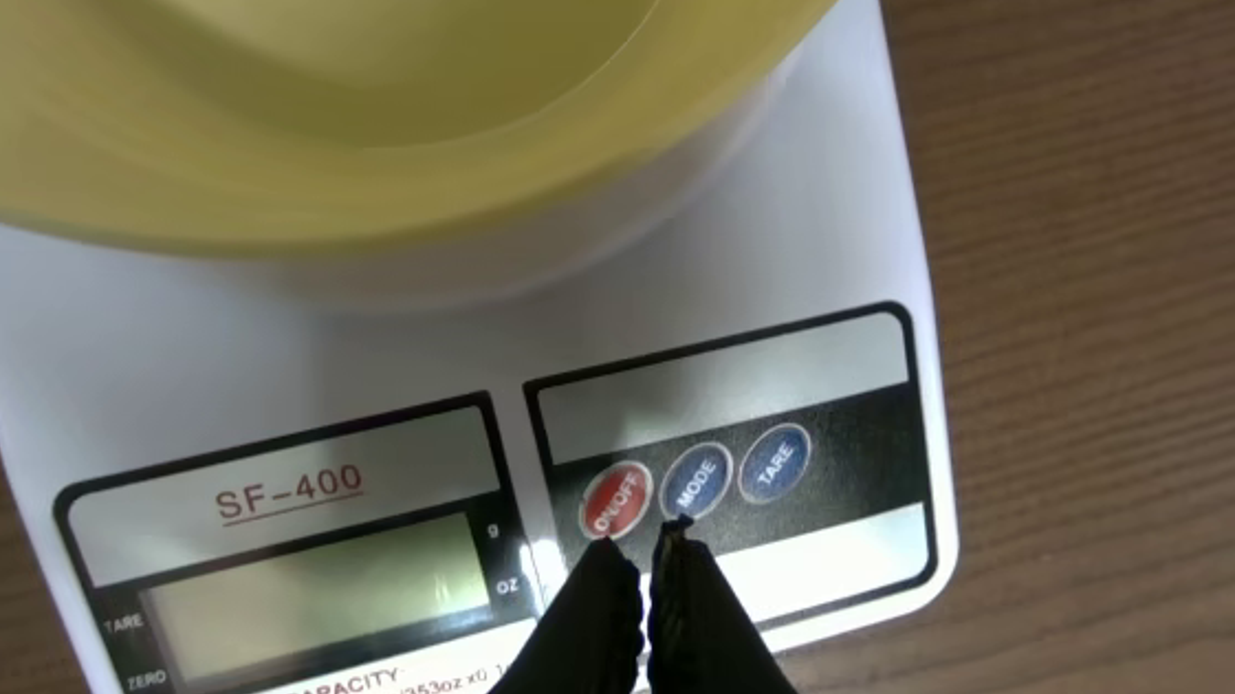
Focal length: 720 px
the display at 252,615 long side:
52 mm
